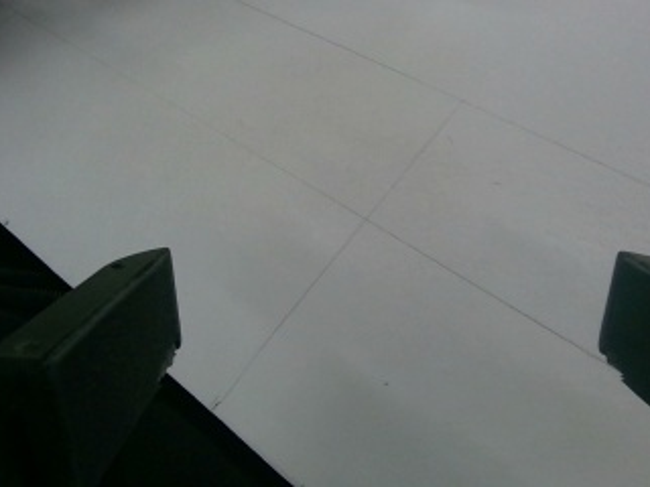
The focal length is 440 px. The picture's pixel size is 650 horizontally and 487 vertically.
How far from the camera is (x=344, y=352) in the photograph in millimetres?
189

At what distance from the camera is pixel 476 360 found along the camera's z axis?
18.0cm

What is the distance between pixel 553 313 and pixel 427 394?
65 millimetres

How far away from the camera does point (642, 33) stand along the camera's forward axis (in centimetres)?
25.1

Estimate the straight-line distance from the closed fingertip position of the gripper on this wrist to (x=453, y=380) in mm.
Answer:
91

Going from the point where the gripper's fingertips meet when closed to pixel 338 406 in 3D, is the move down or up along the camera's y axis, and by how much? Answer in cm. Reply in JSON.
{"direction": "down", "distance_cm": 6.0}

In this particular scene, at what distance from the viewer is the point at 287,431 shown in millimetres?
177

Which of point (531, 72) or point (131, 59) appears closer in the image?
point (531, 72)

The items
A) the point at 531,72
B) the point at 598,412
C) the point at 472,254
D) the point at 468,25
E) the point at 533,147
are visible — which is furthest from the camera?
the point at 468,25

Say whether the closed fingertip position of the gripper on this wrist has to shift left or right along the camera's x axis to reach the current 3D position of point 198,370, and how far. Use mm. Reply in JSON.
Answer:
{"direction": "left", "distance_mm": 69}

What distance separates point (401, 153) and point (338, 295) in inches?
3.34

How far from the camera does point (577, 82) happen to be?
239mm

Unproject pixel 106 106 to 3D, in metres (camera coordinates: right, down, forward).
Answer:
(-0.130, -0.082, 0.270)

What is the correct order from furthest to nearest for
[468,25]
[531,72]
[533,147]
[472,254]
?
[468,25], [531,72], [533,147], [472,254]

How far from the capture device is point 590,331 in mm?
180

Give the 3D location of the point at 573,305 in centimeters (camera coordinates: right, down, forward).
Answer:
(10.8, 2.7, 18.5)

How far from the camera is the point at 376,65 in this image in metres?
0.262

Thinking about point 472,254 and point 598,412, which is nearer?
point 598,412

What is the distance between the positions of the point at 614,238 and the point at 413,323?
0.336ft

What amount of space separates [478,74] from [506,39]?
0.035 meters

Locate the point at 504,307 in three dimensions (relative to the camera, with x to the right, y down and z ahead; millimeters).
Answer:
(79, 28, 189)

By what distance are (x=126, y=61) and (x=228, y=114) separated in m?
0.088

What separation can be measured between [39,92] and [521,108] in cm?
28.9

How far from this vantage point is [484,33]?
26.5 centimetres

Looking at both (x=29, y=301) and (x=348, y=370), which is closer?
(x=348, y=370)

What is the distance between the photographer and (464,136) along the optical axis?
0.231m

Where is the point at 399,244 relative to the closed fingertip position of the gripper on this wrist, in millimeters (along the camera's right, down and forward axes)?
(21, -6, 96)
